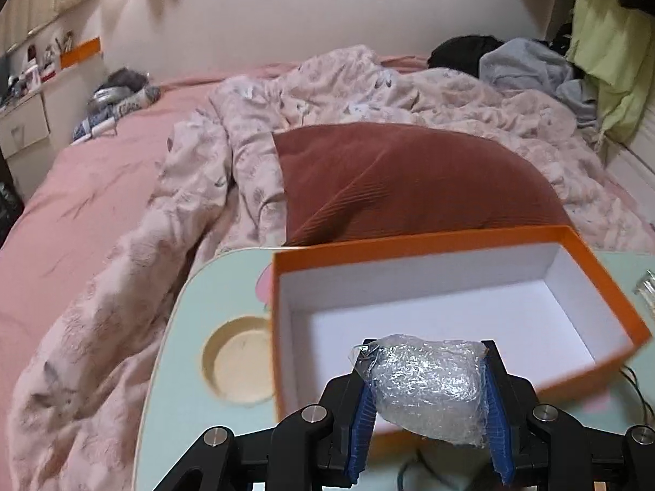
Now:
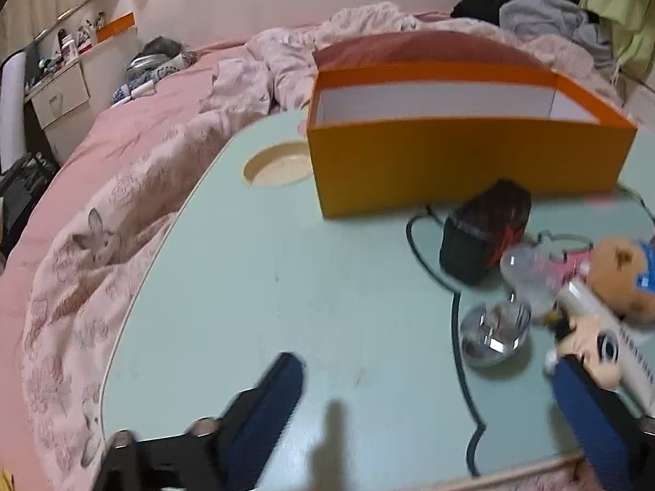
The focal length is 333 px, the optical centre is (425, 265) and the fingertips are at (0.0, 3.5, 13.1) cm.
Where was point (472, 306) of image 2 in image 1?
out of view
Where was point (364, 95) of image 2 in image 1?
[337, 277]
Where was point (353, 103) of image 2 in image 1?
[323, 285]
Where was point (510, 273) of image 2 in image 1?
out of view
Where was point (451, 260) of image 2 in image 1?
out of view
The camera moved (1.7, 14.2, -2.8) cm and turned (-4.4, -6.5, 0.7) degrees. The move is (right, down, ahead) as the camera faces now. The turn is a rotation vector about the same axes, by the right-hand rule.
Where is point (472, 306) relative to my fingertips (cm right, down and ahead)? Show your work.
In image 1: out of view, so can't triangulate
Depth by eye ≈ 17.4 cm
Right of the camera = (x − centre x) × depth ÷ focal length = (472 − 425) × 17.4 ÷ 333 = 2.5 cm
Down from the camera = (y − centre y) × depth ÷ focal length = (306 − 265) × 17.4 ÷ 333 = 2.1 cm
Offset = (right, down, depth) − fingertips = (2.5, 2.1, 17.4) − (0.0, 3.5, 13.1) = (2.5, -1.4, 4.3) cm
If I closed now, would that point be between the fingertips? no
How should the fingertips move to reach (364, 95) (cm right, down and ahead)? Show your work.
In image 1: (337, 277)
Lens distortion: too large to triangulate
Depth by eye ≈ 26.5 cm
Right of the camera ≈ -5.4 cm
Down from the camera ≈ -15.2 cm
Offset = (right, down, depth) − fingertips = (-5.4, -15.2, 26.5) − (0.0, 3.5, 13.1) = (-5.4, -18.7, 13.4) cm
If I closed now, would that point be between the fingertips? no
